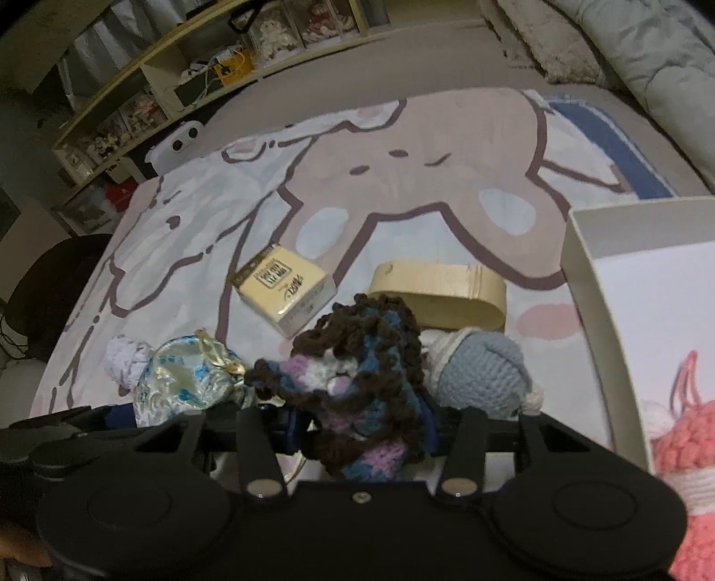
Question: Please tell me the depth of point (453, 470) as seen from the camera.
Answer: around 6.2 centimeters

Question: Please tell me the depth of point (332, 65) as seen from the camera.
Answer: around 65.6 centimeters

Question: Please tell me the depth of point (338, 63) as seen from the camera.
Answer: around 65.0 centimeters

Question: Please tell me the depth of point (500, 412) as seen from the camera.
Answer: around 14.7 centimeters

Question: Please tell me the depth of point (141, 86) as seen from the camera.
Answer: around 85.4 centimeters

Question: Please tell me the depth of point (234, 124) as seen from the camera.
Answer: around 59.2 centimeters

